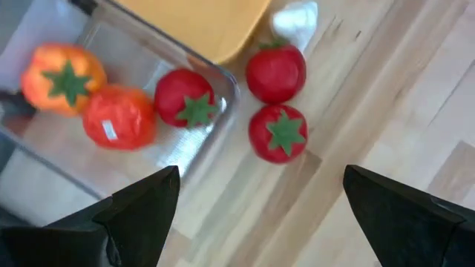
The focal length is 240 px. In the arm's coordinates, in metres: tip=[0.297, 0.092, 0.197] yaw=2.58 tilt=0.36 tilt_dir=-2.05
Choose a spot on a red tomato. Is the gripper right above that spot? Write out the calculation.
Red tomato: pixel (186, 98)
Where the gripper would land: (253, 152)
Gap right in the picture ≈ -0.067 m
Gap up in the picture ≈ 0.058 m
Picture right, in the arm's axes = (cos(yaw), sin(yaw)) = (cos(2.58), sin(2.58)) = (-0.846, 0.533)
Picture up, in the arm's axes = (-sin(yaw), cos(yaw)) = (-0.533, -0.846)
Move = gap right × picture right + gap up × picture up = -0.067 × (-0.846, 0.533) + 0.058 × (-0.533, -0.846) = (0.026, -0.085) m
Goal = tip + move = (0.297, 0.092) + (0.026, -0.085) = (0.323, 0.007) m
Length of the move = √(0.026² + (-0.085)²) = 0.089 m
Lined up (within 0.02 m)? 0.089 ≥ 0.02, so no
